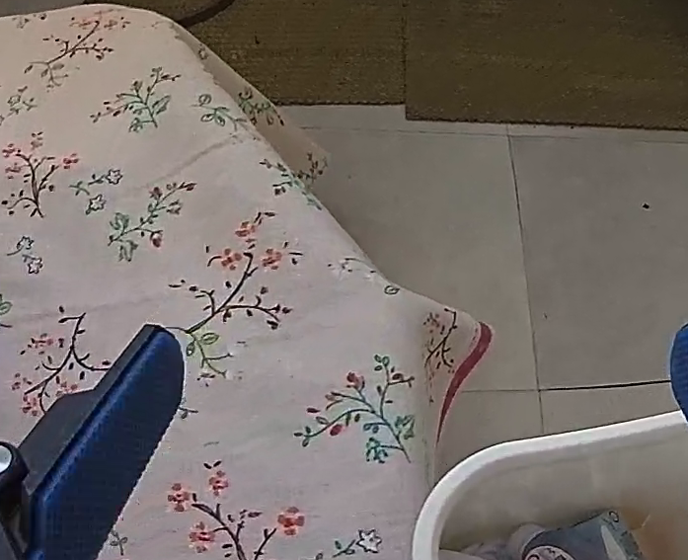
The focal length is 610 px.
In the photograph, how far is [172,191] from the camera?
0.30 meters

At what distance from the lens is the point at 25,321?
10.45 inches

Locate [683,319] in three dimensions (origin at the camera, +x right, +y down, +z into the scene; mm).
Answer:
(323, 50, 524)

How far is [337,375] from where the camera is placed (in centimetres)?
25.0

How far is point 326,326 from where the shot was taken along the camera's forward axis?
0.26 m

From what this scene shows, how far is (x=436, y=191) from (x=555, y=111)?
18.7cm

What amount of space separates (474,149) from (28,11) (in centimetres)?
73.1

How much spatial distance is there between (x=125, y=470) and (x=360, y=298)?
184mm

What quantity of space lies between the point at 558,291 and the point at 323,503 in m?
0.39

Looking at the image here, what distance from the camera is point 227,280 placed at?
10.86 inches

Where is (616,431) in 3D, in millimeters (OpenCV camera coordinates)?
(107, 65, 224)

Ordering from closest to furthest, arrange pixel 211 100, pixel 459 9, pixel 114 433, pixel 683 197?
pixel 114 433, pixel 211 100, pixel 683 197, pixel 459 9

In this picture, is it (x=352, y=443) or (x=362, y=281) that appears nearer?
(x=352, y=443)

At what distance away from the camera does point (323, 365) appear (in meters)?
0.25

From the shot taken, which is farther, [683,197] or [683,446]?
[683,197]

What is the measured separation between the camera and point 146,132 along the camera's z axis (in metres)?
0.32

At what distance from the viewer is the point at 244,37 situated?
736 mm

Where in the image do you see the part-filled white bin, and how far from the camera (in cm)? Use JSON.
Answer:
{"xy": [440, 507], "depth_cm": 21.6}
